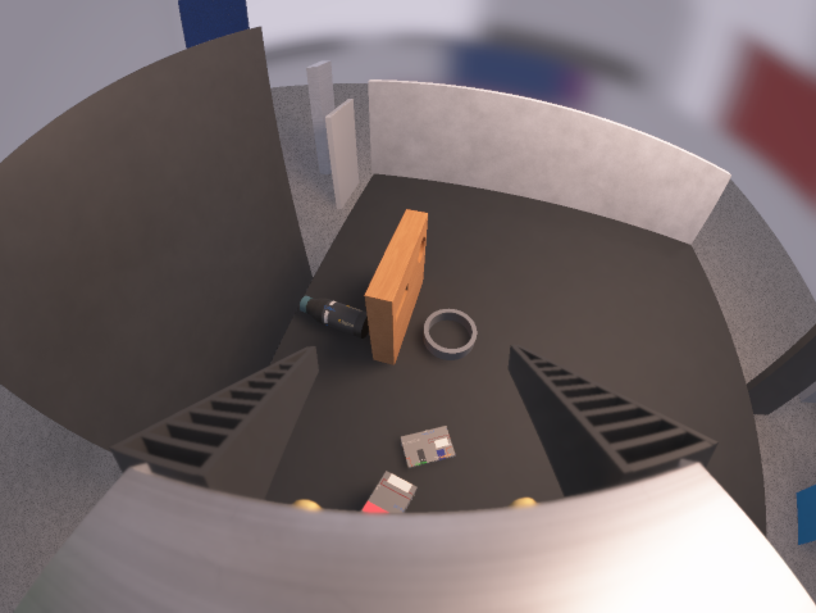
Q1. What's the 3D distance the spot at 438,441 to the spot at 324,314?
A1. 0.282 m.

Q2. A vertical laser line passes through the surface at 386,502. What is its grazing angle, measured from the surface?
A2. 90°.

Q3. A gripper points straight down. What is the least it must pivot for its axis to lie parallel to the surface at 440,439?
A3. 90°.

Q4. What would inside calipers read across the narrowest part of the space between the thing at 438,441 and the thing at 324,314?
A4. 0.180 m.

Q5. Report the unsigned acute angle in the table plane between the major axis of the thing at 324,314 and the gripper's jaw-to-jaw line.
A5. 21°.

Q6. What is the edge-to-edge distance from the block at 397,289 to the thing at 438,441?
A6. 0.125 m.

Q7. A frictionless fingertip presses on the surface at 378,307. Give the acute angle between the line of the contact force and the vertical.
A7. 90°.

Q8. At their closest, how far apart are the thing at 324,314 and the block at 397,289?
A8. 0.024 m.

